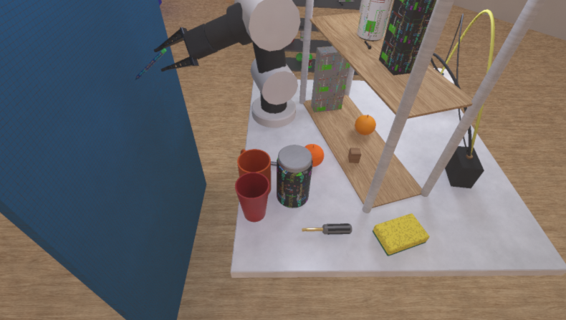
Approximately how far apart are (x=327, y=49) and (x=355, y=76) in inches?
63.01

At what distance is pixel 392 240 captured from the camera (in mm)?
639

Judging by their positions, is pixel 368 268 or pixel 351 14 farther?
pixel 351 14

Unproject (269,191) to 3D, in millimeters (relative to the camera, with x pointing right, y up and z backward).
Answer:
(-32, -78, -751)

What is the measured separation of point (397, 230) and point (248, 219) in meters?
0.333

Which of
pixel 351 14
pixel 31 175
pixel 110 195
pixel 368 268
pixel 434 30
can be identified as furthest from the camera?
pixel 351 14

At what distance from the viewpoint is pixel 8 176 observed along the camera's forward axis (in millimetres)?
429

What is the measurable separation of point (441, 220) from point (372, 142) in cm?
28.5

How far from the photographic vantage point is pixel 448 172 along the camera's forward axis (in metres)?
0.793

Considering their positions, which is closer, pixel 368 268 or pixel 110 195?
pixel 368 268

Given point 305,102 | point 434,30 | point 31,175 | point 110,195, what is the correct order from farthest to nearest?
point 305,102 > point 110,195 > point 31,175 > point 434,30

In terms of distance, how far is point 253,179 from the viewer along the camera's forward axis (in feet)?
2.209

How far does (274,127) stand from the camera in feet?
3.041

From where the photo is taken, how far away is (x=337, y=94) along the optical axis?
943 mm

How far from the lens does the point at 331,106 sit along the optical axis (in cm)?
97.1

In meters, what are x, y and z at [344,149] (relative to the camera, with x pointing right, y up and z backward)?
(0.178, 0.031, -0.860)

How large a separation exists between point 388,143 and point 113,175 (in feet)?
1.975

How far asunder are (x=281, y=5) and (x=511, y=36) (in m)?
0.387

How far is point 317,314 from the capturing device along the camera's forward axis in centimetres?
115.3

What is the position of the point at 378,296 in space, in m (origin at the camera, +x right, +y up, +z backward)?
(0.384, -0.546, -1.202)

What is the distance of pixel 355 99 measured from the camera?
1041 millimetres

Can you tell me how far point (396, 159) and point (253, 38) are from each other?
506 mm

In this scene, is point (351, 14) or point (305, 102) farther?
point (305, 102)
